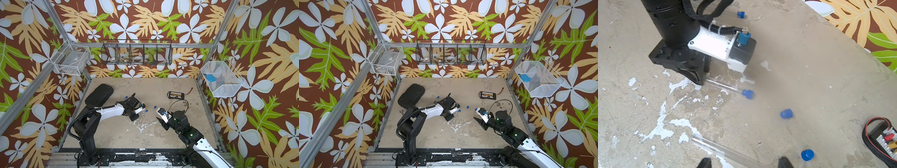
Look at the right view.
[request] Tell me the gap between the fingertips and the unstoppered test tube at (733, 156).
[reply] 19.1cm
